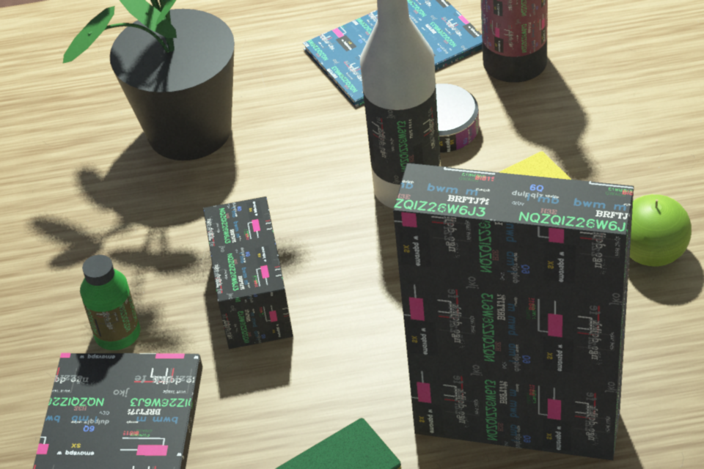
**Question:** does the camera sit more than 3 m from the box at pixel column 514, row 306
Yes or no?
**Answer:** No.

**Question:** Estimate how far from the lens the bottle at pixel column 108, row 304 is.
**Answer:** Its depth is about 1.62 m.

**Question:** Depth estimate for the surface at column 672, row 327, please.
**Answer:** About 1.63 m from the camera.

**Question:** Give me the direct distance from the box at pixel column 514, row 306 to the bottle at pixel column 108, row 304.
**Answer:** About 0.44 m.

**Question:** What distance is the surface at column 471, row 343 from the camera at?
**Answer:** I'd say 1.44 m.

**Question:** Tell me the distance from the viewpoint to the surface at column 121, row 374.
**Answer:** Depth: 1.62 m.

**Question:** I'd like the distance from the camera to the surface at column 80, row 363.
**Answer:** The depth is 1.63 m.

